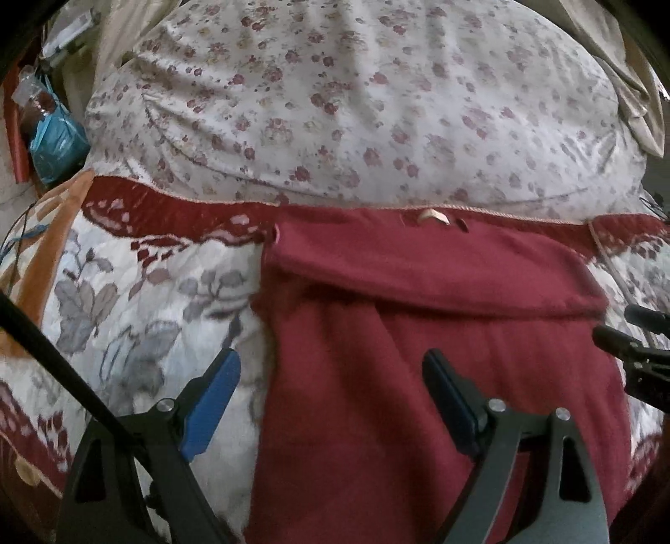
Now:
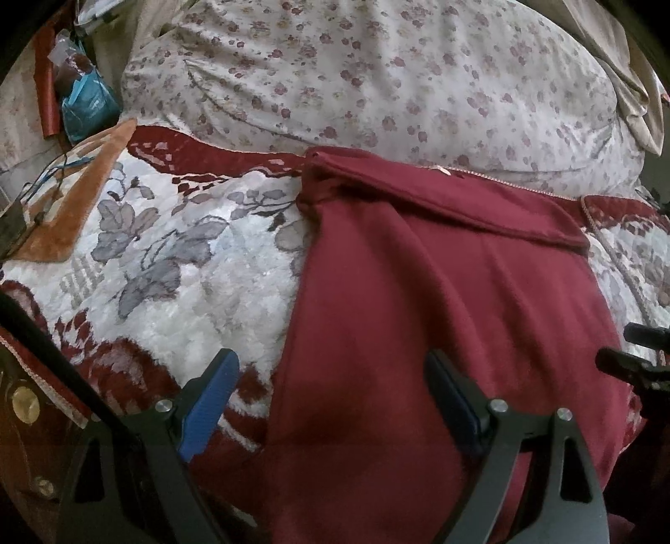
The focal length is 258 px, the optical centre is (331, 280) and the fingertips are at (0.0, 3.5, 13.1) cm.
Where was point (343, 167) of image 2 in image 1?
[308, 261]
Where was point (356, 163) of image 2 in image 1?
[329, 241]
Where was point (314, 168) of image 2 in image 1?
[269, 266]
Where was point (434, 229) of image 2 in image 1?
[429, 329]
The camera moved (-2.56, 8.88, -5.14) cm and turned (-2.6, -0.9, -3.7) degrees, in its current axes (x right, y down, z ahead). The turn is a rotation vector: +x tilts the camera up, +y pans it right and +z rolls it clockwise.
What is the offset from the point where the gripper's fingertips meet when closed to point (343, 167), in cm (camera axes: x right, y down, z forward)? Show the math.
Match in image 1: (308, 261)
Lens distortion: too large to triangulate
Depth by eye: about 23.6 cm
Right of the camera: about 1.1 cm
Down from the camera: about -11.2 cm
From the fingertips = (right, down, depth) - fingertips = (1.1, -11.2, 23.6) - (0.0, 3.5, 13.1) = (1.1, -14.7, 10.5) cm
Between the fingers? no
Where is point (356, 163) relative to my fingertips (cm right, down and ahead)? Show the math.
Match in image 1: (329, 241)
Lens distortion: too large to triangulate
Depth by eye: about 25.9 cm
Right of the camera: about 2.7 cm
Down from the camera: about -12.7 cm
From the fingertips = (right, down, depth) - fingertips = (2.7, -12.7, 25.9) - (0.0, 3.5, 13.1) = (2.7, -16.2, 12.8) cm
Between the fingers? no
